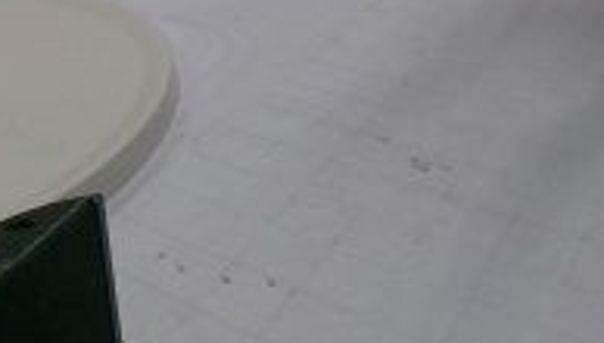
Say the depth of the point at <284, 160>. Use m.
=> approx. 0.256 m
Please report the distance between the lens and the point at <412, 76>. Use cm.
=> approx. 29.7 cm
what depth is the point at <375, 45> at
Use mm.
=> approx. 322 mm
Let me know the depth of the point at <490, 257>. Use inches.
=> approx. 8.2 in
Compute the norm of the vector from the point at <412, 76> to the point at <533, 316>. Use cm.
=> approx. 13.9 cm
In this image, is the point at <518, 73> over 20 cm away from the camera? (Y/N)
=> Y
